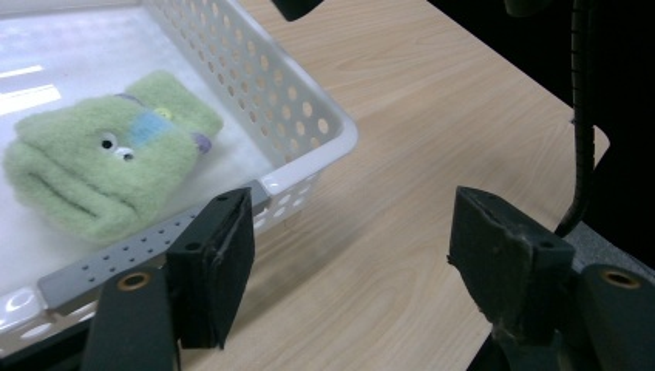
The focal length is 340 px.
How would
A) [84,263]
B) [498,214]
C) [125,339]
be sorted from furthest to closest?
[84,263] > [498,214] > [125,339]

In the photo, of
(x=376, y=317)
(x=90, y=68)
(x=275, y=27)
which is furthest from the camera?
(x=275, y=27)

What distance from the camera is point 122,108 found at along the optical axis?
0.18 m

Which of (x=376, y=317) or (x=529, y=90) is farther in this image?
(x=529, y=90)

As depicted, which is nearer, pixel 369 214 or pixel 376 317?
pixel 376 317

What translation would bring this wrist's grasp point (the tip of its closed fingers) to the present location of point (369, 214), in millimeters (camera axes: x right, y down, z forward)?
(22, 15, 140)

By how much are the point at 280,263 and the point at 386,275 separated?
0.07 meters

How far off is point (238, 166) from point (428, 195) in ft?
0.51

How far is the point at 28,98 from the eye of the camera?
0.737 feet

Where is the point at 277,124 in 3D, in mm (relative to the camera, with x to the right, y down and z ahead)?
(-32, -40, 223)

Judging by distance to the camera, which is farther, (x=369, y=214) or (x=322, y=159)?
(x=369, y=214)

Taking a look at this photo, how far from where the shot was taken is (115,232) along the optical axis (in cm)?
15.7

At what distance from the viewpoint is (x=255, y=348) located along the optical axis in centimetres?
17.7

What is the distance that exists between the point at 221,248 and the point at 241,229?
0.50 inches

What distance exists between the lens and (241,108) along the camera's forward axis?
9.89 inches

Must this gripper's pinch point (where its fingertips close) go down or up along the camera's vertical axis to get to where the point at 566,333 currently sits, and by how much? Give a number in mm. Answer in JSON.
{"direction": "down", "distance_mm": 23}

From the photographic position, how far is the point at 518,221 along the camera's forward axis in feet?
0.24

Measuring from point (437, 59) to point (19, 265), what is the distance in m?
0.45

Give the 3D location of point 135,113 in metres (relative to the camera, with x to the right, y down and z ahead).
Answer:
(-0.104, -0.039, 0.181)

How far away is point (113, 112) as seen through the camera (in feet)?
0.57

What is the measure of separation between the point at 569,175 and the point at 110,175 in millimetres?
411

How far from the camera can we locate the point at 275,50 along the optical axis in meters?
0.20

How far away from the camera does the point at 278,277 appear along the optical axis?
204 millimetres

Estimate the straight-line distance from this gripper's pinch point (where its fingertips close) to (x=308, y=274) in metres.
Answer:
0.11

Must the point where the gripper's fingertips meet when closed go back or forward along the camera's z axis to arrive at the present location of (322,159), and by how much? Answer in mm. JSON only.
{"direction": "forward", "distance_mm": 46}

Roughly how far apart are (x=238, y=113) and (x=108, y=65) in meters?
0.11

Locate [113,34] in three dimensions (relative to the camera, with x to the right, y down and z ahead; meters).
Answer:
(-0.182, -0.128, 0.284)
